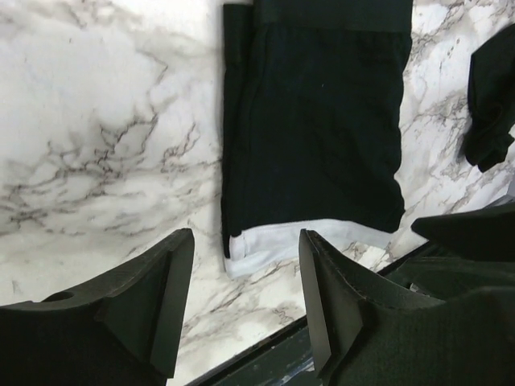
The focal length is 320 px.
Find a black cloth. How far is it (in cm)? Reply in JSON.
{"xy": [487, 142], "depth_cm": 40.6}
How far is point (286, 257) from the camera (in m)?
0.282
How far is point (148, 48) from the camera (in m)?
0.161
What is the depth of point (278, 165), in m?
0.231
